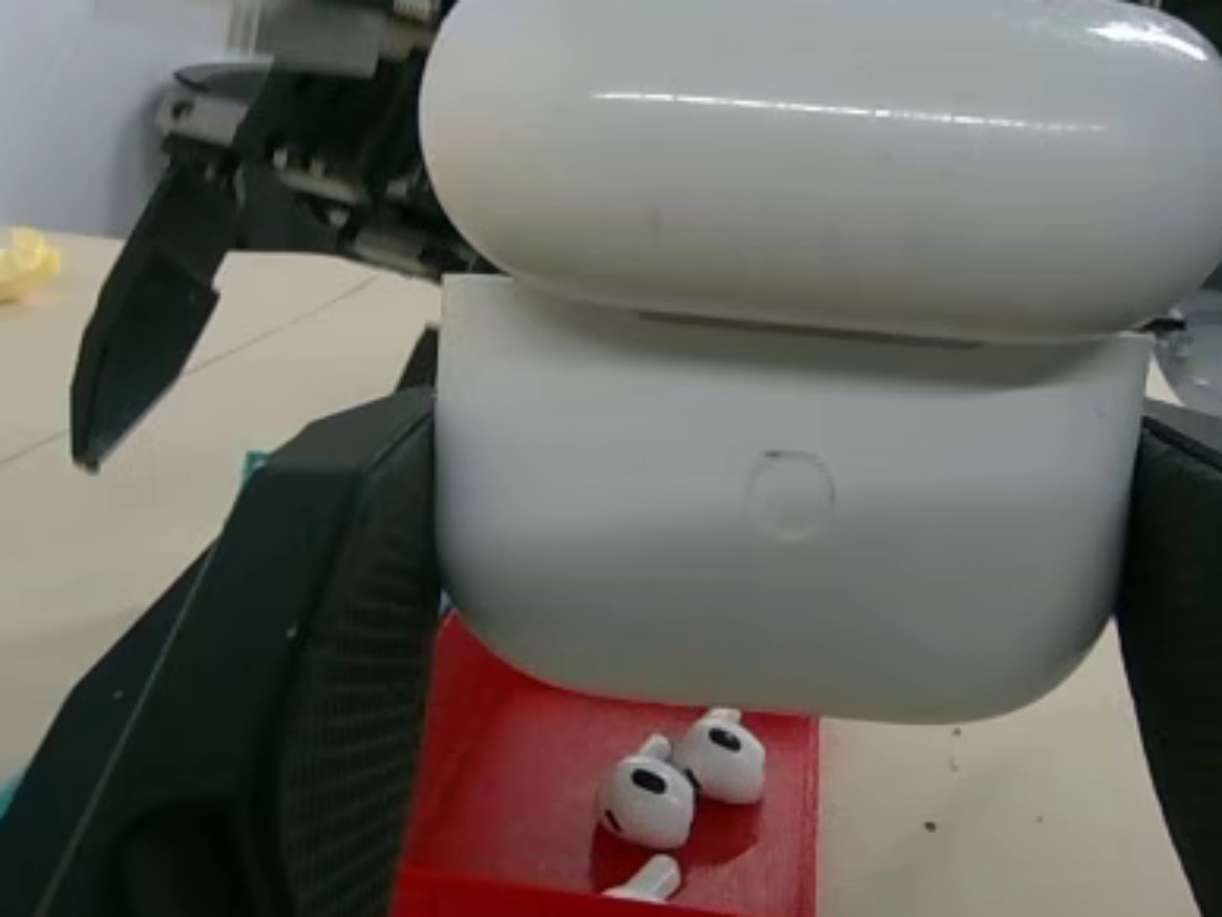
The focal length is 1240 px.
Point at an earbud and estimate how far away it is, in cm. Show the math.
Location: (722, 757)
Opposite edges: (675, 756), (763, 756)
Size in the image = 763 - 675 = 88 px
Physical size ≈ 1.8 cm
Distance = focal length * physical size / size in the image = 1240 * 1.8 / 88 = 25.4 cm
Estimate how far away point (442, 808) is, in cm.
25.9
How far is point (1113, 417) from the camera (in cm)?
8.5
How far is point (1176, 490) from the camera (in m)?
0.08
